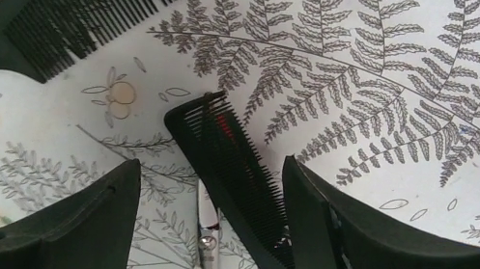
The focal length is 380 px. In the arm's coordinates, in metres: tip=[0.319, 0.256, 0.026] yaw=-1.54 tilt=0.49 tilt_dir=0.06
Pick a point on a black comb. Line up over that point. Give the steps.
Black comb: pixel (205, 126)
Where the gripper would land: (212, 152)
Offset right in the image ≈ -0.003 m
Offset up in the image ≈ 0.012 m
Image right, in the arm's axes = (cos(yaw), sin(yaw)) = (cos(-1.54), sin(-1.54)) = (0.031, -1.000)
Image up, in the arm's axes = (-sin(yaw), cos(yaw)) = (1.000, 0.031)
Move = offset right × image right + offset up × image up = -0.003 × (0.031, -1.000) + 0.012 × (1.000, 0.031) = (0.012, 0.003) m
Target = tip + move = (0.319, 0.256) + (0.012, 0.003) = (0.331, 0.259) m
Distance to move = √(0.012² + 0.003²) = 0.012 m
Lined up to begin with (within 0.02 m)? 0.012 < 0.02, so yes
